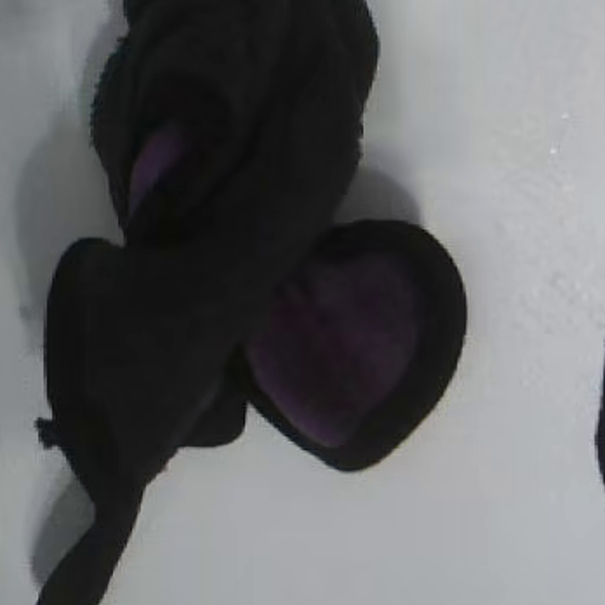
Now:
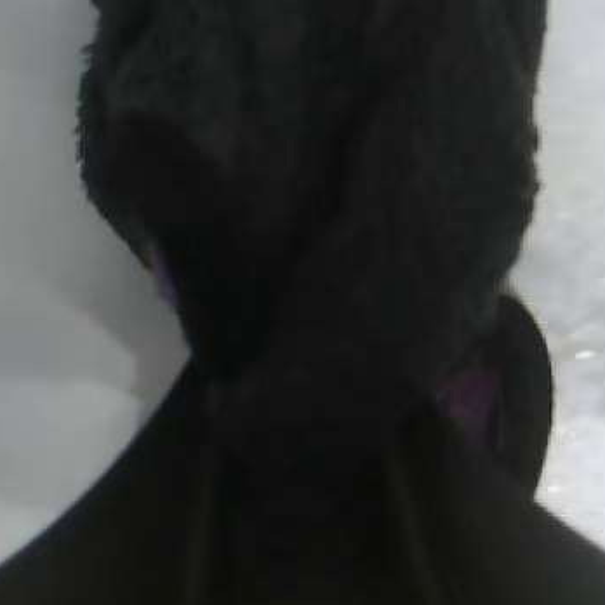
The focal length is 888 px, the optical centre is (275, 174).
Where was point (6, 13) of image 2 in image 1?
out of view
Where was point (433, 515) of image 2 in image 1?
on the gripper
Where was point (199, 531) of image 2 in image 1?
on the gripper
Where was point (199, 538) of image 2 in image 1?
on the gripper
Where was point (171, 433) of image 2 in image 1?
on the gripper
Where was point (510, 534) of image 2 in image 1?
on the gripper
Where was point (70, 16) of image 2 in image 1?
out of view
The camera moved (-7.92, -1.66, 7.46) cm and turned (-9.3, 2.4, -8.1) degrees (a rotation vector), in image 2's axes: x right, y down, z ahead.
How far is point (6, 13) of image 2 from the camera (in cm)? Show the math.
Match in image 1: out of view, so can't triangulate
Depth ≈ 12.6 cm
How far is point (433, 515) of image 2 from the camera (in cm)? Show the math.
Match in image 1: it moves with the camera, so can't triangulate
Depth ≈ 7.6 cm
